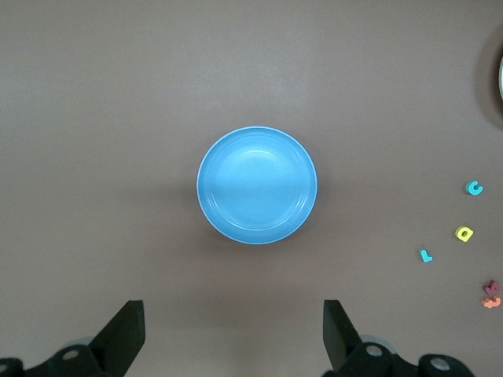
Query: What's the depth of the blue plate seen at <257, 184> in this frame? Reply in plain English.
Result: I'd say 52.0 cm.
Query: Not the length, the width: how wide is the blue plate seen at <257, 184>? Reply in plain English.
Result: That'd be about 19.7 cm.
